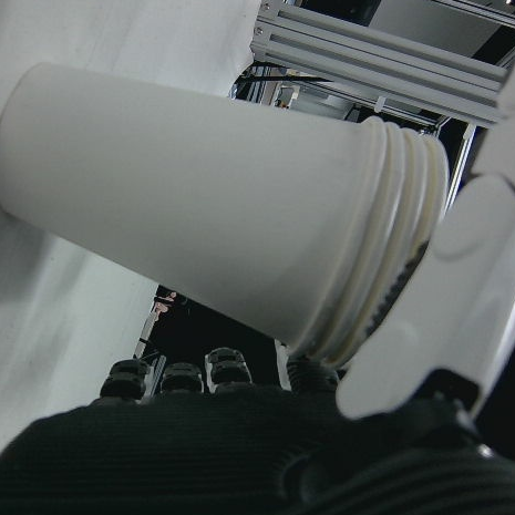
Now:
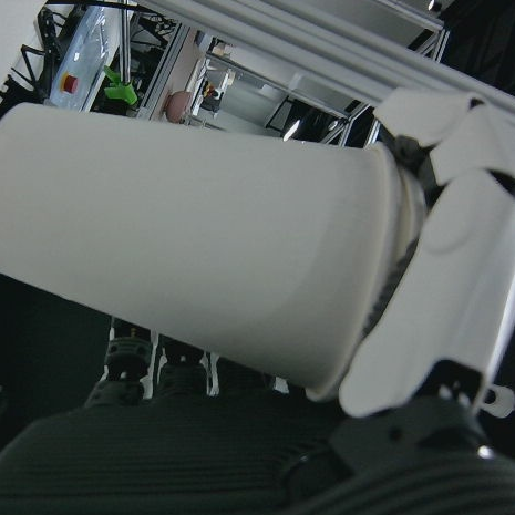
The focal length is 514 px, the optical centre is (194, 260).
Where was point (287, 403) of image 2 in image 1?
on the gripper
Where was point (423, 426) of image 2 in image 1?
on the gripper
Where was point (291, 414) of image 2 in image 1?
on the gripper
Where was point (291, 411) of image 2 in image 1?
on the gripper
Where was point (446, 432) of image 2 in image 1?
on the gripper
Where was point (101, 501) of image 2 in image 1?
on the gripper
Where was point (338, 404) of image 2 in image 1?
on the gripper
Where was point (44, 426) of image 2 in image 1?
on the gripper
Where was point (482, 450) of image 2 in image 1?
on the gripper
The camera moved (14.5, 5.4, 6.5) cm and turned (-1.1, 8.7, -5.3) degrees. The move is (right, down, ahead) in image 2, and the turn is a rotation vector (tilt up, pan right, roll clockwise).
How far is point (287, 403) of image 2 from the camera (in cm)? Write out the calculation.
Match in image 1: it moves with the camera, so can't triangulate
Depth by eye: about 9.7 cm
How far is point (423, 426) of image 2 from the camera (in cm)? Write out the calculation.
Match in image 1: it moves with the camera, so can't triangulate
Depth by eye: about 6.7 cm
